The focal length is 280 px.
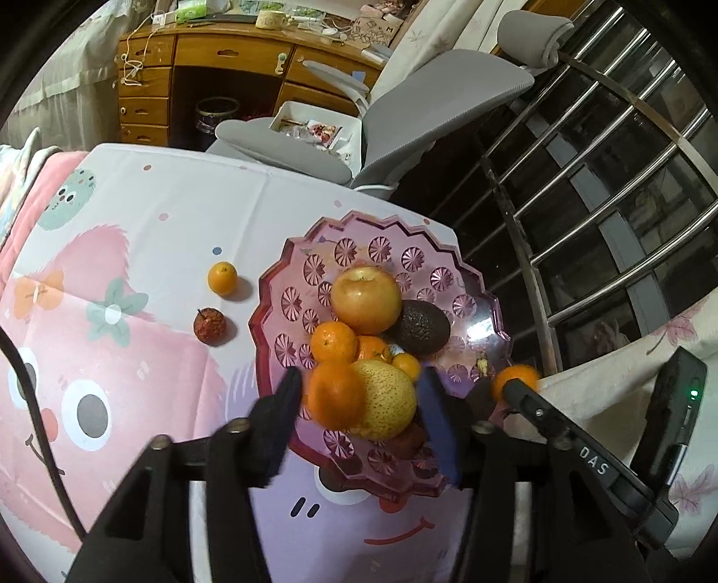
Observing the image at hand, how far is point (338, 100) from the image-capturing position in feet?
2.648

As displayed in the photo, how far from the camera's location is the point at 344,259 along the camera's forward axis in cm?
28.1

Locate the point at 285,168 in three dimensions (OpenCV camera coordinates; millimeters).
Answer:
(-108, -202, 367)

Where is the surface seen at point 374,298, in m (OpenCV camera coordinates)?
(0.013, -0.005, 0.232)

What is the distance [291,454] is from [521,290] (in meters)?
0.440

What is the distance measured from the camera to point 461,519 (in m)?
0.240

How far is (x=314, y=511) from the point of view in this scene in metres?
0.198

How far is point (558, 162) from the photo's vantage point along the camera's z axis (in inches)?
14.83

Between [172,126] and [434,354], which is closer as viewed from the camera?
[434,354]

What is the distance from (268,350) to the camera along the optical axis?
0.185 metres

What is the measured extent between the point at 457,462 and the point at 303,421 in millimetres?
137

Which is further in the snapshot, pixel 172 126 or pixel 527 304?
pixel 172 126

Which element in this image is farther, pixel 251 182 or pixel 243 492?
pixel 251 182

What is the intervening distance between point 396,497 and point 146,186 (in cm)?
43.9

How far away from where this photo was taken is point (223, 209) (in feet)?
0.968

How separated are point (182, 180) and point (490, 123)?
28.94 inches

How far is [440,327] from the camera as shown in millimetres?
274

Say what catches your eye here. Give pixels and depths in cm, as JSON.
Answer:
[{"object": "orange", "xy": [335, 400], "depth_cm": 16.5}]
